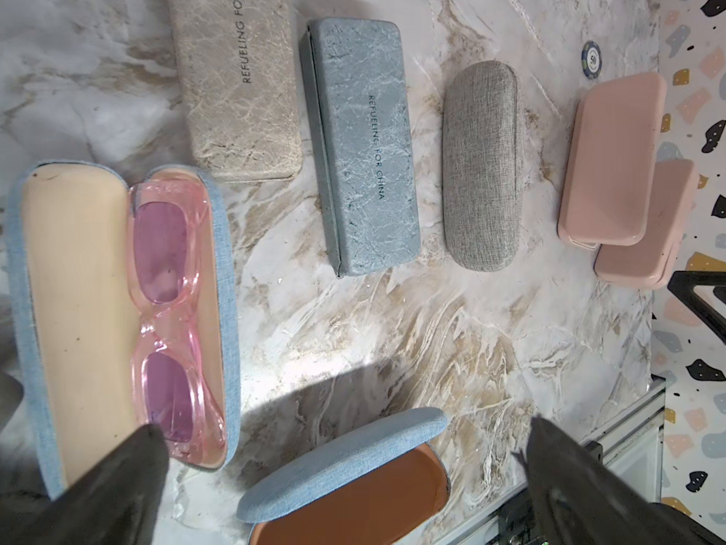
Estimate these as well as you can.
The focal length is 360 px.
Moving straight along its axis, the tool tip reaches the level of the grey case located at (353, 69) after 19cm.
Lining the jaws up with the denim-blue fabric case located at (360, 451) requires a translation of 1cm right and 14cm down.
To point right at the grey case located at (353, 69), I need to shift 1cm right and 7cm up.
The horizontal offset in the image from the tool tip to the pink case located at (606, 196) is 26cm right.
